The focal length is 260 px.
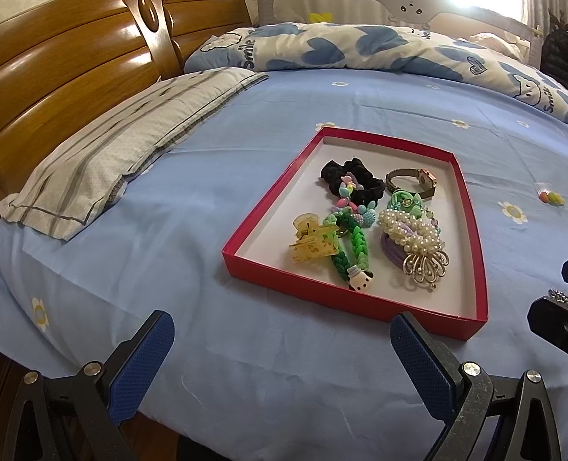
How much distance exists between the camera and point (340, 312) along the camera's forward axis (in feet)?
0.604

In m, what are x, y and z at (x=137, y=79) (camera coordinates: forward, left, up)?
(0.705, 0.518, 0.544)

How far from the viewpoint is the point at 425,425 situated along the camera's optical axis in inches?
4.51

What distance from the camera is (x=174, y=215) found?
29.0 centimetres

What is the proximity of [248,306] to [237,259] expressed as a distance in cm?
3.8

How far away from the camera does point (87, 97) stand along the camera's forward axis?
0.545 metres

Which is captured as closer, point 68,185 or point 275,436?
point 275,436

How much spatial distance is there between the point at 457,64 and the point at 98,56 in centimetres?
122.0

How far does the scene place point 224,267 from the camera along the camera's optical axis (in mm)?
224

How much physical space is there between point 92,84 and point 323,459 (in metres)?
0.962

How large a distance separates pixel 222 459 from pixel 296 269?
16.4 centimetres

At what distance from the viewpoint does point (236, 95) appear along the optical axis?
639 mm

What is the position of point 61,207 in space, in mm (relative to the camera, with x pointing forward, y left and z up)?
(299, 352, 40)

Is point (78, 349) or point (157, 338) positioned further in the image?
point (78, 349)

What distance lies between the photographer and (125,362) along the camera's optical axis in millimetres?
67

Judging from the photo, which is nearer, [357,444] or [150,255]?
[357,444]

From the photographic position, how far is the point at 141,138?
401 millimetres
